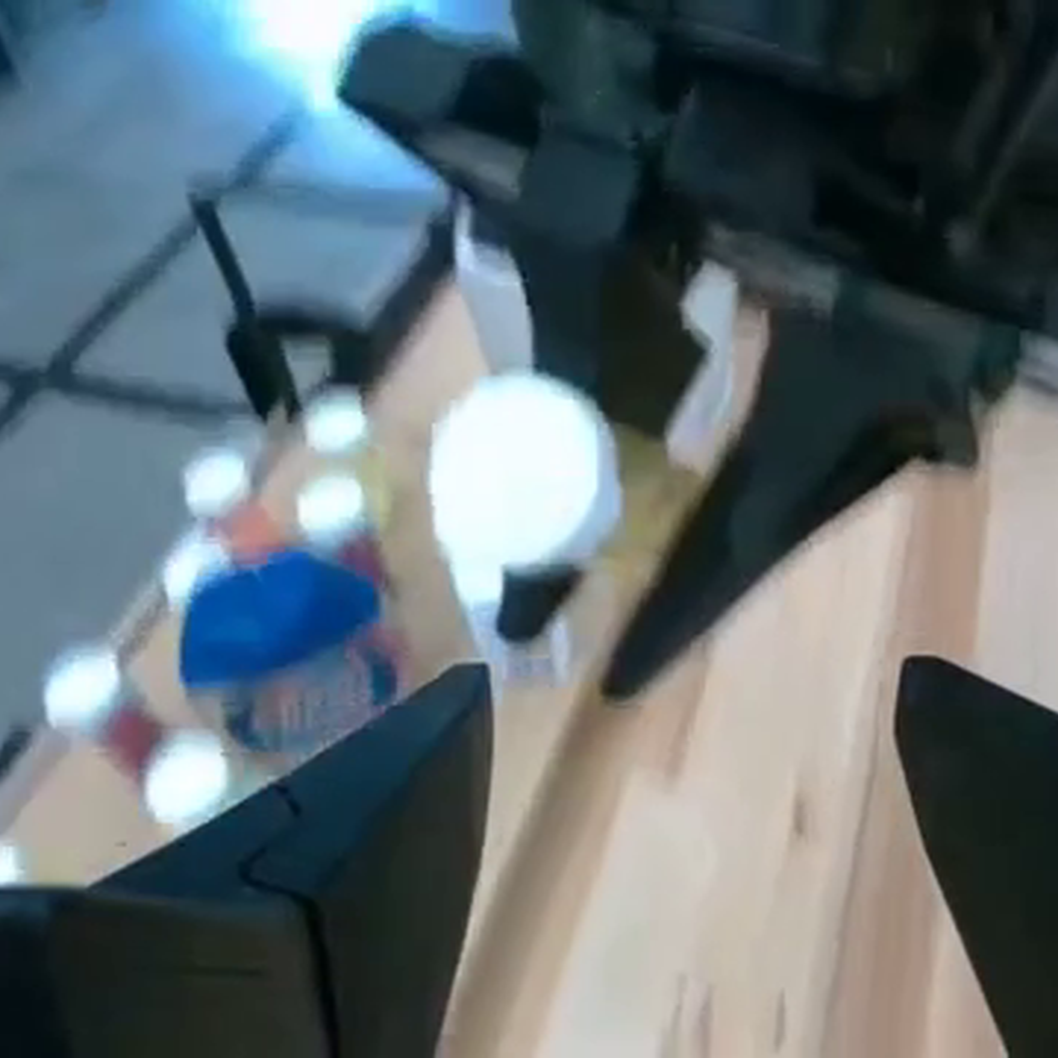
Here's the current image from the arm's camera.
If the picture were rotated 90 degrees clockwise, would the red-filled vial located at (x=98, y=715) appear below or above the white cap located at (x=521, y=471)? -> above
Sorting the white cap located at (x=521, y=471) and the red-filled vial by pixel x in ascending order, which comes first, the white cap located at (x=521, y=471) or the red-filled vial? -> the red-filled vial
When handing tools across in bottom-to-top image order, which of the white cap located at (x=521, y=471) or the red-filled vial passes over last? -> the white cap
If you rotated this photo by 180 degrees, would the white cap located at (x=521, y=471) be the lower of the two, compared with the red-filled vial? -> yes
